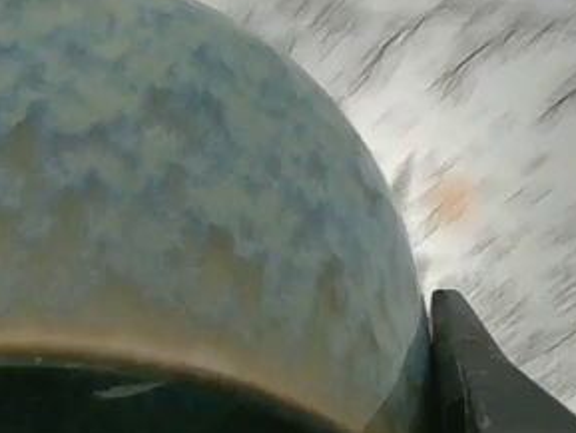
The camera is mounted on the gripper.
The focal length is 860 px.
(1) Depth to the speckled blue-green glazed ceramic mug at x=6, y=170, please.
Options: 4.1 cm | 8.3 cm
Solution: 8.3 cm
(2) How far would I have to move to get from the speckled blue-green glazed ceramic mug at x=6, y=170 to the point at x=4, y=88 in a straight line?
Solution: 1.1 cm.
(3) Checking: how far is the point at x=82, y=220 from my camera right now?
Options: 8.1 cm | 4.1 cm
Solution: 8.1 cm
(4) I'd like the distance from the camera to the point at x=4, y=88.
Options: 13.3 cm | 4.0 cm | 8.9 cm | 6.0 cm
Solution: 8.9 cm
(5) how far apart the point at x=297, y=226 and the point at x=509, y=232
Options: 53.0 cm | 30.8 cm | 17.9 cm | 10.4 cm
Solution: 17.9 cm
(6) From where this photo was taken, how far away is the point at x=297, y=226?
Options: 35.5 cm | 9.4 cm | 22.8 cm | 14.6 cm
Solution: 9.4 cm
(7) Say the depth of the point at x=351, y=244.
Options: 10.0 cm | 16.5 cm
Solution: 10.0 cm
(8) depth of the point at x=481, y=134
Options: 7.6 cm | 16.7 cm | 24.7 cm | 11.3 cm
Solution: 24.7 cm
